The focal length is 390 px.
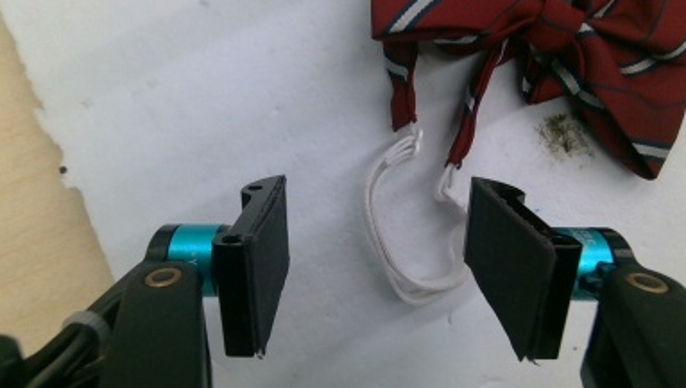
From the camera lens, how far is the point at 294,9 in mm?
160

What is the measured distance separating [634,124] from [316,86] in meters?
0.116

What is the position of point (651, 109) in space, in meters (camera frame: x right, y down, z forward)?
(0.111, -0.030, 0.139)

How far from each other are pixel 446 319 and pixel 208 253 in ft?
0.317

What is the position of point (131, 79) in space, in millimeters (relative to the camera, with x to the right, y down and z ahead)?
(-85, -46, 155)

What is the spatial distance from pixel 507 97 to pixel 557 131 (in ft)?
0.077

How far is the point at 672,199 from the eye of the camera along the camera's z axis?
0.149 metres

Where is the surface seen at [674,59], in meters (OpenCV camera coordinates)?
(0.126, -0.051, 0.147)

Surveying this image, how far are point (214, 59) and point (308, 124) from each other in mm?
48

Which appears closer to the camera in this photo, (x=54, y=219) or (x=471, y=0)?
(x=471, y=0)

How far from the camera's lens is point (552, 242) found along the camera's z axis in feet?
0.233

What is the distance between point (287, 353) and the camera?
0.457 ft

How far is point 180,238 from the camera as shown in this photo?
3.16 inches

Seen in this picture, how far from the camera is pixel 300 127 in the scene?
152mm

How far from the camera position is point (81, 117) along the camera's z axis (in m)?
0.152

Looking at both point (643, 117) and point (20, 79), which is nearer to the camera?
point (643, 117)

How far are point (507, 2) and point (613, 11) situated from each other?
49 mm

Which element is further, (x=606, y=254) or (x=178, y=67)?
(x=178, y=67)

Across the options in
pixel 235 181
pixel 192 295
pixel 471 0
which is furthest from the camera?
pixel 235 181

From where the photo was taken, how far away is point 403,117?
5.73 inches

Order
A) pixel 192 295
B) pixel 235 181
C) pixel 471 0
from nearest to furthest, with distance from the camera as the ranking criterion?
pixel 192 295, pixel 471 0, pixel 235 181

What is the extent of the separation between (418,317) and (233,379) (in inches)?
2.73

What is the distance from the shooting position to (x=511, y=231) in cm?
8.2
